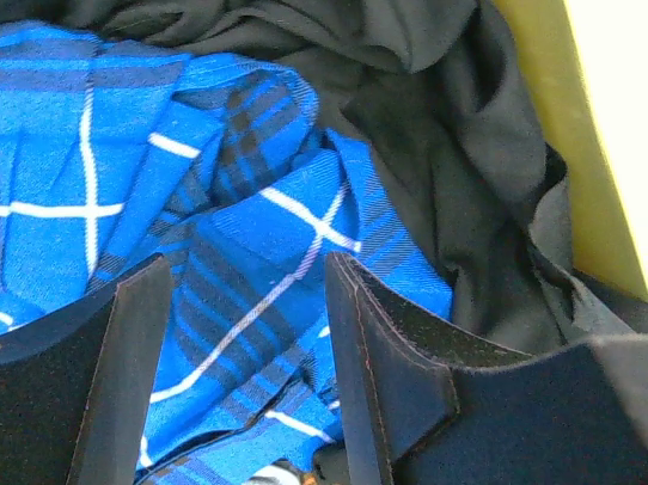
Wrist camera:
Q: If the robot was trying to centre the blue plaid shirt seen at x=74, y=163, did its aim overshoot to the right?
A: yes
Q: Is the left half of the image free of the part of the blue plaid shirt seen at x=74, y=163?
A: no
